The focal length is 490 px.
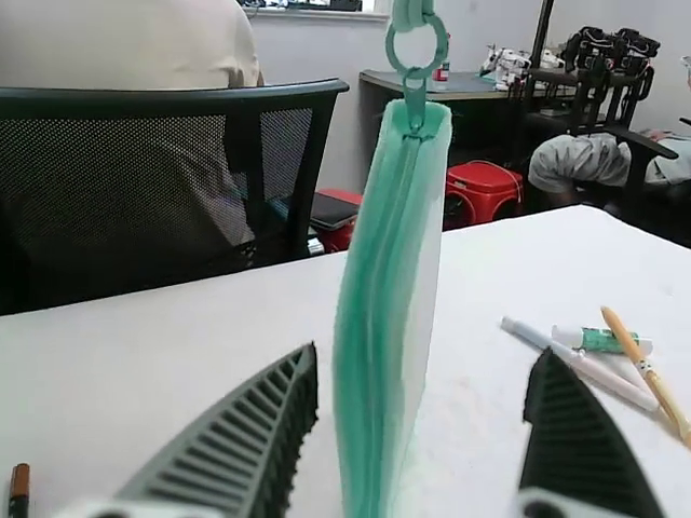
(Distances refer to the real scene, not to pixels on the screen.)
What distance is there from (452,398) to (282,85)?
42.0 cm

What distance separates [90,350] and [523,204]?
5.714 ft

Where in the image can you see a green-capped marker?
[591, 340]

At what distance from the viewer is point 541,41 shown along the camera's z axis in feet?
6.64

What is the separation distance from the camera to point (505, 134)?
7.128ft

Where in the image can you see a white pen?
(572, 363)

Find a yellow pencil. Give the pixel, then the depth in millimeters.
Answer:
[648, 372], 391 millimeters

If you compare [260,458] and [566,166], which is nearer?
[260,458]

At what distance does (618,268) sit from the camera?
578 millimetres

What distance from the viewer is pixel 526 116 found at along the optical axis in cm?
200.0

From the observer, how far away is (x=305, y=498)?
0.30m

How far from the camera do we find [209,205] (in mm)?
695

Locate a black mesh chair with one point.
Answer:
[140,183]

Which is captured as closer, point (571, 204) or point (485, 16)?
point (571, 204)

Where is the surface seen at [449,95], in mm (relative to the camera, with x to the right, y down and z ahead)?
(406, -647, 1914)

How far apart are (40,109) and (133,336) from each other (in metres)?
0.25

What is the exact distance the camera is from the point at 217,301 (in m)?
0.49

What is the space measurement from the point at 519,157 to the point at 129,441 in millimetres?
2005

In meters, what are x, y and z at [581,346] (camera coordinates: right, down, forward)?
(0.209, 0.077, 0.435)

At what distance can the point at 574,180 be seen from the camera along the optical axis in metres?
1.66

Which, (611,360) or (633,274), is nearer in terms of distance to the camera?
(611,360)

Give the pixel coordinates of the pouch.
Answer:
[389, 313]
